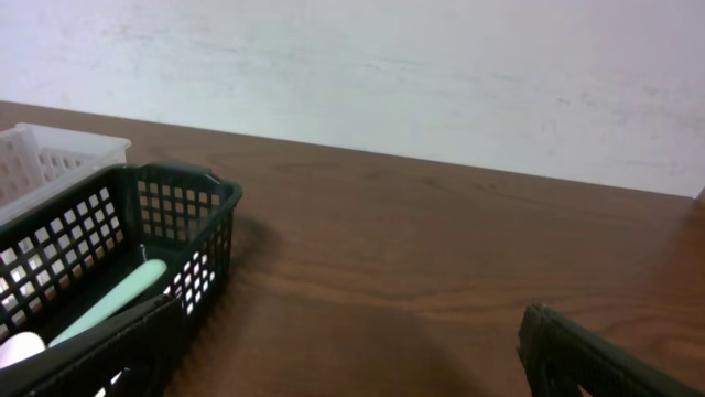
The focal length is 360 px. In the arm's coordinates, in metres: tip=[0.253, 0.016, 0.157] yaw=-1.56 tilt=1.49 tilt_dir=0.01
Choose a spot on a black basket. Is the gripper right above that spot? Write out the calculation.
Black basket: pixel (145, 213)
Where the gripper would land: below the picture
Gap right in the picture ≈ -0.191 m
Gap up in the picture ≈ 0.223 m
Picture right, in the arm's axes = (cos(yaw), sin(yaw)) = (cos(-1.56), sin(-1.56)) = (0.011, -1.000)
Picture up, in the arm's axes = (-sin(yaw), cos(yaw)) = (1.000, 0.011)
Move = gap right · picture right + gap up · picture up = -0.191 · (0.011, -1.000) + 0.223 · (1.000, 0.011) = (0.221, 0.193) m
Goal = tip + move = (0.253, 0.016) + (0.221, 0.193) = (0.474, 0.209) m
Distance to move = √(0.221² + 0.193²) = 0.293 m
Lined up (within 0.02 m)? 0.293 ≥ 0.02, so no
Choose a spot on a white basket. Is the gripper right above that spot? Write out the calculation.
White basket: pixel (50, 156)
Where the gripper would land: below the picture
Gap right in the picture ≈ -0.300 m
Gap up in the picture ≈ 0.263 m
Picture right, in the arm's axes = (cos(yaw), sin(yaw)) = (cos(-1.56), sin(-1.56)) = (0.011, -1.000)
Picture up, in the arm's axes = (-sin(yaw), cos(yaw)) = (1.000, 0.011)
Move = gap right · picture right + gap up · picture up = -0.300 · (0.011, -1.000) + 0.263 · (1.000, 0.011) = (0.260, 0.303) m
Goal = tip + move = (0.253, 0.016) + (0.260, 0.303) = (0.513, 0.319) m
Distance to move = √(0.260² + 0.303²) = 0.399 m
Lined up (within 0.02 m)? 0.399 ≥ 0.02, so no
